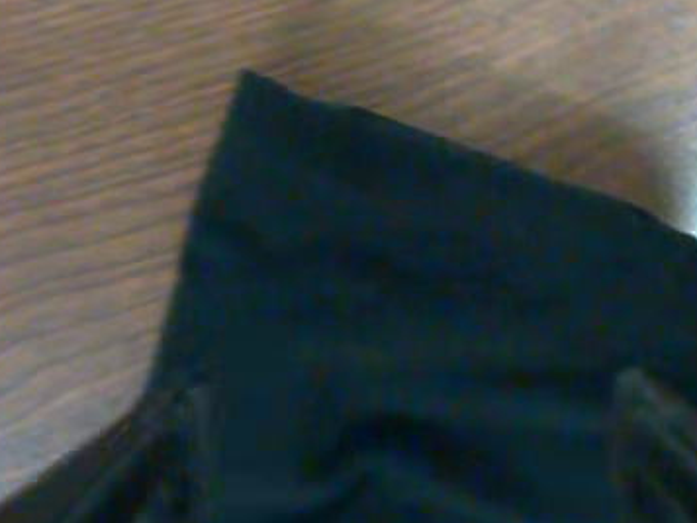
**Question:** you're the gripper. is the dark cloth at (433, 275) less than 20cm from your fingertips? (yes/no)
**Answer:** Yes

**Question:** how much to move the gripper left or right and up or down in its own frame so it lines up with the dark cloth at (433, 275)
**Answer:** Right by 0.6cm, down by 2.1cm

